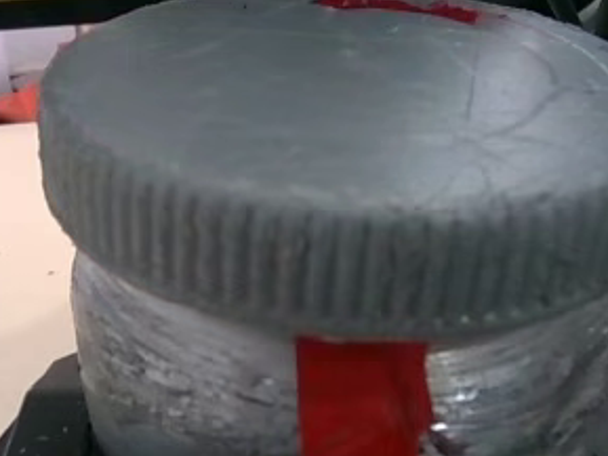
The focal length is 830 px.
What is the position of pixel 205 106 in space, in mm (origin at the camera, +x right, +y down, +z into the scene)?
(-7, -9, 62)

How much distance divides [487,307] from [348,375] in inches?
0.39

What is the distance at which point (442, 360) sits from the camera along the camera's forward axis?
0.183ft

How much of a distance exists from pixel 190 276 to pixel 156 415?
1.3 centimetres

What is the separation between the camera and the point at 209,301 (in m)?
0.054

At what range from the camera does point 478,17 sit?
0.078 m

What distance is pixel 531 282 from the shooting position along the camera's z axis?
0.055 metres

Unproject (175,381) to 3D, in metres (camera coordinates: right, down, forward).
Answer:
(-0.009, 0.011, 0.058)

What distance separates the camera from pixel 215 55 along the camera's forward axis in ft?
0.226

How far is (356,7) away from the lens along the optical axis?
79 millimetres

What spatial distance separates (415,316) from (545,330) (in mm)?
11

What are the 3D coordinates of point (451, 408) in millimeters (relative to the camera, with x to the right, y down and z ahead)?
(10, 12, 57)

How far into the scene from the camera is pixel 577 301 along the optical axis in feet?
0.188

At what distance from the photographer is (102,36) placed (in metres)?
0.073

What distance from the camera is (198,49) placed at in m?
0.070

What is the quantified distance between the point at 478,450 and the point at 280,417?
14mm
